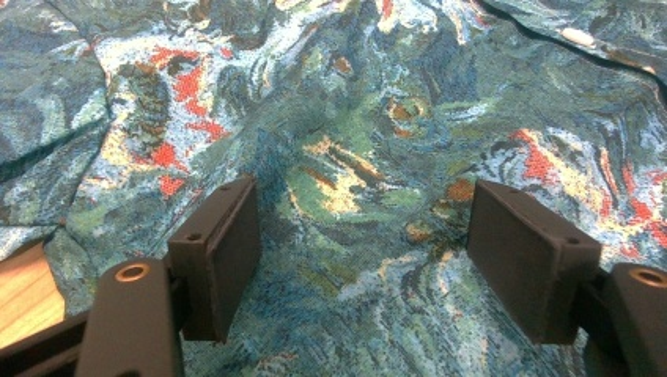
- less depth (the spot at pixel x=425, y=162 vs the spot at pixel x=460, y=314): the spot at pixel x=460, y=314
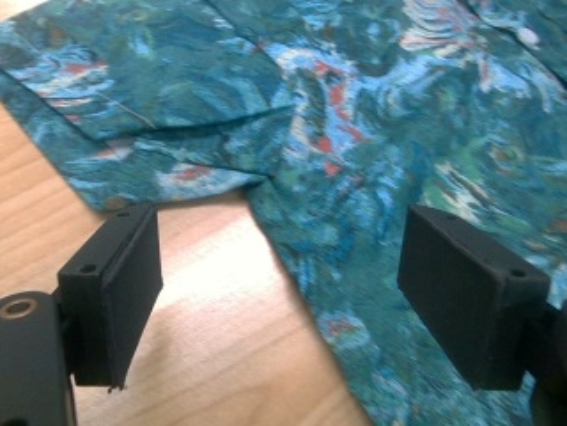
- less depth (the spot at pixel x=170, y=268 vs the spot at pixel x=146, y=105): the spot at pixel x=170, y=268
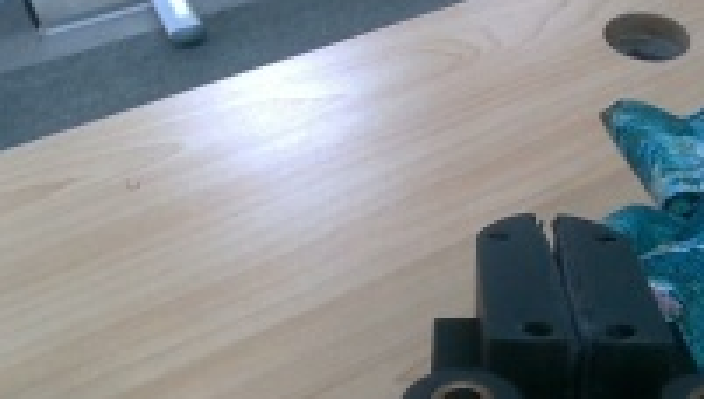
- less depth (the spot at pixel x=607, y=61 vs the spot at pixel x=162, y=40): the spot at pixel x=607, y=61
